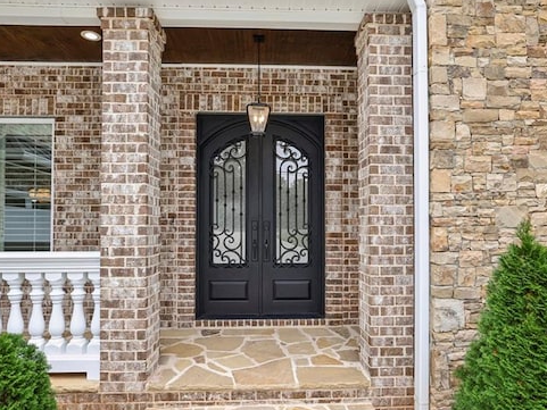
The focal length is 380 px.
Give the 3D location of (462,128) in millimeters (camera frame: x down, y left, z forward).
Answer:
(-582, -1451, 2947)

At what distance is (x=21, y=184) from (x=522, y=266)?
198 inches

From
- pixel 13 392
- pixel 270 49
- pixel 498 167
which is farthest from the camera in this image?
pixel 270 49

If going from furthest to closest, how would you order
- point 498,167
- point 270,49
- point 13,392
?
point 270,49, point 498,167, point 13,392

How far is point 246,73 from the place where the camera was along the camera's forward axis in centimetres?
459

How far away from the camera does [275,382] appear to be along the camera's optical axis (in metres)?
3.03

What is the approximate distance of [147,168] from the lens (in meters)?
3.10

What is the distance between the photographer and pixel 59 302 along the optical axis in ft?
10.6

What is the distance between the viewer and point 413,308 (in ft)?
10.00

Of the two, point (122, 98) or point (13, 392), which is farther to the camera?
point (122, 98)

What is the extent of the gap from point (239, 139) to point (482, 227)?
9.36 feet

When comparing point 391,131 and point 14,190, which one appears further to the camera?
point 14,190

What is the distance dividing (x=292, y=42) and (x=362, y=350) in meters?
3.06

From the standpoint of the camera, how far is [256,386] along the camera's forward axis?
297 cm

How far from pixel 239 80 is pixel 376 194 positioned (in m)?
2.38

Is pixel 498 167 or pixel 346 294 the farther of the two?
pixel 346 294

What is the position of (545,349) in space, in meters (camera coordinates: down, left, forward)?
(0.79, -1.48, 2.04)

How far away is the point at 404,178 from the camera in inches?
122

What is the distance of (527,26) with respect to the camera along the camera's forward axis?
3003 millimetres

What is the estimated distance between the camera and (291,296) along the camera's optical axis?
15.2 ft

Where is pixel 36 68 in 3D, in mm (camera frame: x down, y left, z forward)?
(-1565, 2717, 4526)

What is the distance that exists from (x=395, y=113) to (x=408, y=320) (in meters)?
1.68

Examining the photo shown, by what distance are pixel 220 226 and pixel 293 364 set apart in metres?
1.90
